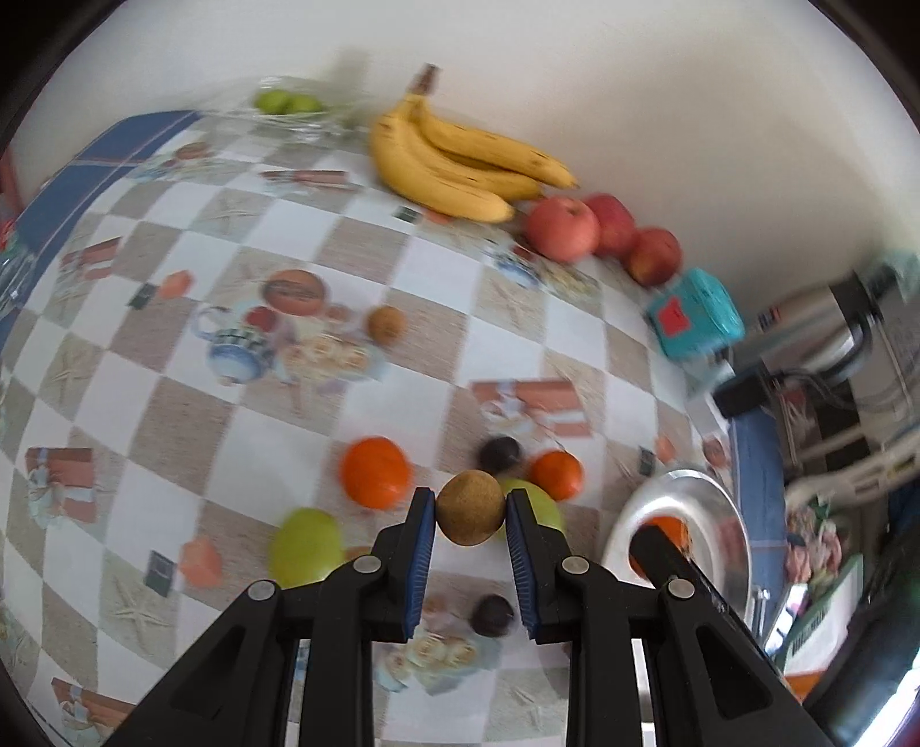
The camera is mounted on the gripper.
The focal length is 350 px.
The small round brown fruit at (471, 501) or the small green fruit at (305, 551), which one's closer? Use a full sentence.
Between the small green fruit at (305, 551) and the small round brown fruit at (471, 501), the lens is nearest to the small round brown fruit.

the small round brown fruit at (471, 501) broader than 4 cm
no

